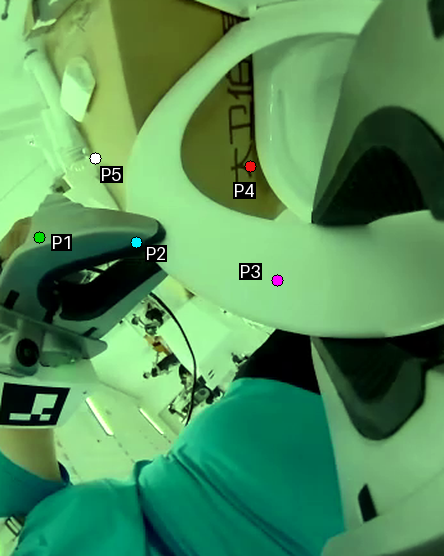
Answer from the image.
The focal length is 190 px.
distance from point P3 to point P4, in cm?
42.5 cm
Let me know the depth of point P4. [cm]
41.9 cm
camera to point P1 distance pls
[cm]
7.3 cm
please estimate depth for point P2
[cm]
10.2 cm
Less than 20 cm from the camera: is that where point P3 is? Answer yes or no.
yes
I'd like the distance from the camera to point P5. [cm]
35.5 cm
